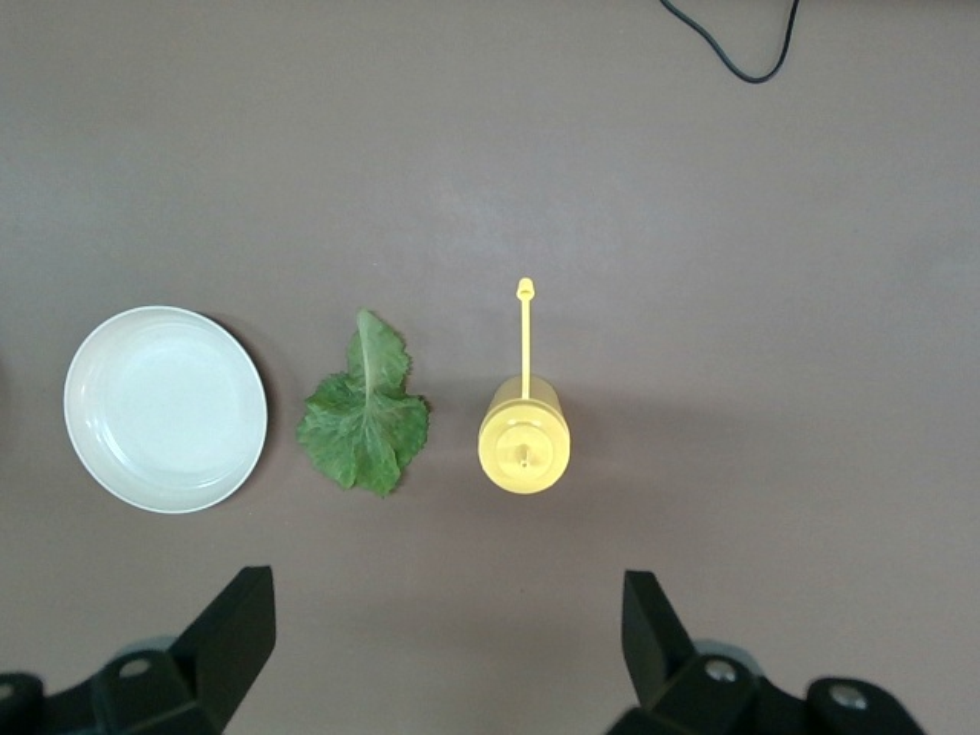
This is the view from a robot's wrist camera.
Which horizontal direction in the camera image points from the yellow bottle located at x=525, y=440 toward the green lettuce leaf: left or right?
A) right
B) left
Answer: B
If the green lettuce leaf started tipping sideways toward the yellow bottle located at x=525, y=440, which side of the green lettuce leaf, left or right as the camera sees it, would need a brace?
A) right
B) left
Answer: A
